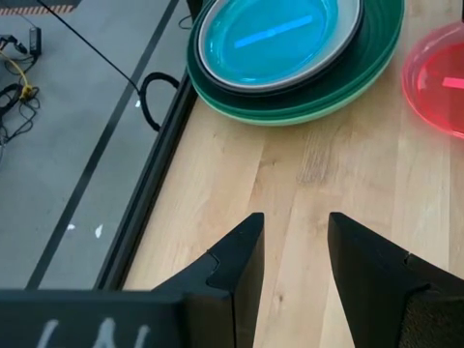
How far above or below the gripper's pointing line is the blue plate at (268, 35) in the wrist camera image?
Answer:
I'd say 0.087 meters up.
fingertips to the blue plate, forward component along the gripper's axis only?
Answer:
0.308 meters.
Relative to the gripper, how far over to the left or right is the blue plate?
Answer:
It comes to 0.013 meters to the left.
